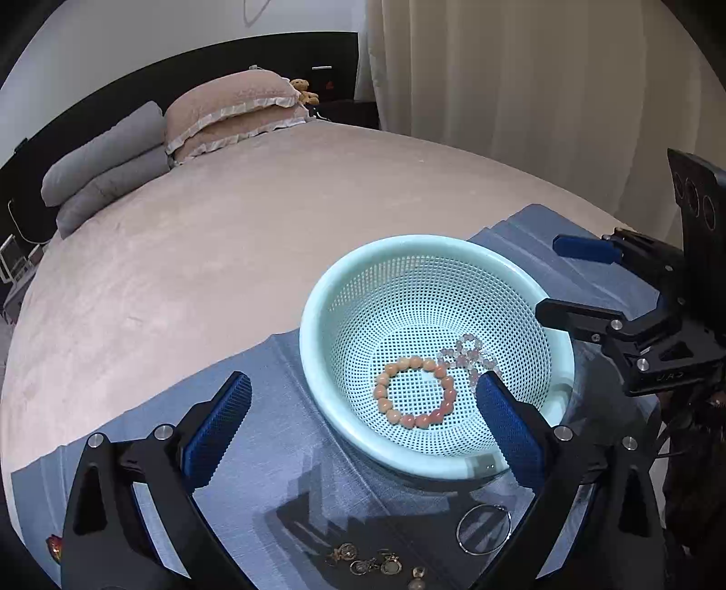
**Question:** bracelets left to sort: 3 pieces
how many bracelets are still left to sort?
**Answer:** There are 3 pieces left to sort.

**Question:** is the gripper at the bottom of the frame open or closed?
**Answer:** open

**Question:** Please tell me the depth of the spot at (568, 380) as seen from the camera. A rough figure will do. Reply in plain English.
**Answer:** Somewhere near 16 cm.

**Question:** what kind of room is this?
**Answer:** a bedroom

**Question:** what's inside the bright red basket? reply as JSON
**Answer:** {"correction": "the basket is light aqua, not bright red", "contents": "beaded jewelry"}

